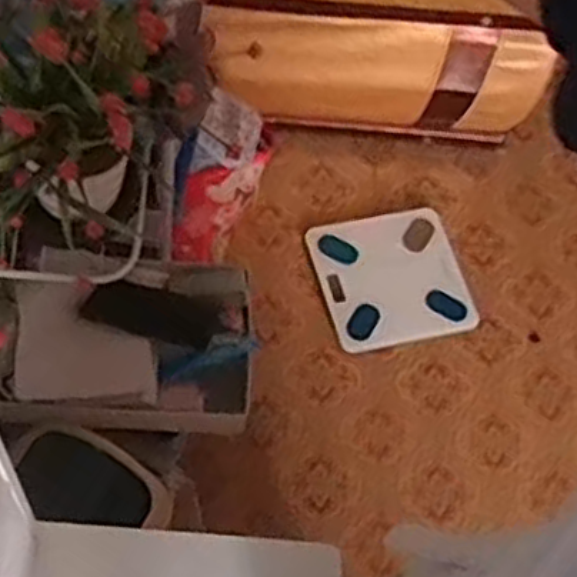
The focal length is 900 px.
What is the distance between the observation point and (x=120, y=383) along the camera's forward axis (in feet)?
3.897

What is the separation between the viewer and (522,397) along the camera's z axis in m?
1.729

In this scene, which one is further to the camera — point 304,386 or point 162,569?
point 304,386

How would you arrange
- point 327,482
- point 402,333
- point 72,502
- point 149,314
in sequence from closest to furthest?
point 72,502 < point 149,314 < point 327,482 < point 402,333

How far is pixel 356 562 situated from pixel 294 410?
0.951ft

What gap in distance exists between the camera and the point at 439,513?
1.582 metres

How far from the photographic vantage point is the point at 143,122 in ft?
3.286

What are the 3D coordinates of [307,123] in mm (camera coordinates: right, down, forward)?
(34, -316, 1852)

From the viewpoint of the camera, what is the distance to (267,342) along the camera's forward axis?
5.476 ft

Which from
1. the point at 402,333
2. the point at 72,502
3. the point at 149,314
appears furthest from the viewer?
the point at 402,333

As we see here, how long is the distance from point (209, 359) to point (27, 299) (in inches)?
9.79

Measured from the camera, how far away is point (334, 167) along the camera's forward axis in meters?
1.878

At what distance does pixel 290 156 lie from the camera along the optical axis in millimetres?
1856

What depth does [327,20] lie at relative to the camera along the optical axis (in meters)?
1.600

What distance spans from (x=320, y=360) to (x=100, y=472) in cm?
64.9

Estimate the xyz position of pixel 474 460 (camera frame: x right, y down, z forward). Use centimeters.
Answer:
(33.7, 31.3, 165.3)

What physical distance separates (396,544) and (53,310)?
2.064 ft

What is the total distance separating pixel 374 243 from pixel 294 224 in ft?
0.537

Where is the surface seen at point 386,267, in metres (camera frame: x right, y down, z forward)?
(0.183, -0.035, 1.769)

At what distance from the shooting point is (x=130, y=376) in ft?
3.899

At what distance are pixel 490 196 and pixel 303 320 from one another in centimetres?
47.6

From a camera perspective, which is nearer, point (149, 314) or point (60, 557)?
point (60, 557)

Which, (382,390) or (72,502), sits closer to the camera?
(72,502)
